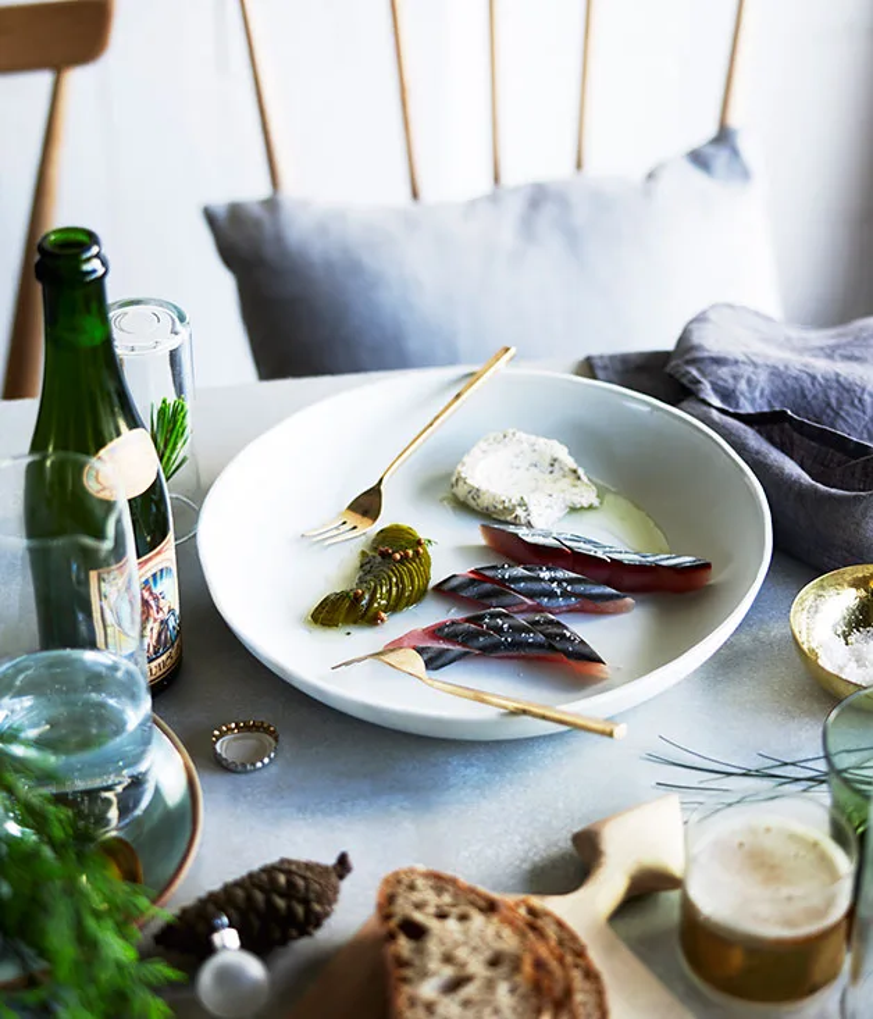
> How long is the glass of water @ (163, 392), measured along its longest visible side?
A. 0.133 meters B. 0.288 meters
A
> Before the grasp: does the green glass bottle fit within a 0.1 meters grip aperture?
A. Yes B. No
A
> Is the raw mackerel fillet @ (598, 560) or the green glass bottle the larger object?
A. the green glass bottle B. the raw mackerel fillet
A
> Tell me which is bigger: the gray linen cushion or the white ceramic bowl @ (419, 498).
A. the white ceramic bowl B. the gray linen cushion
B
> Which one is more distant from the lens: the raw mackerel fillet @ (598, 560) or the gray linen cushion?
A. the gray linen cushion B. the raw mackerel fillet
A
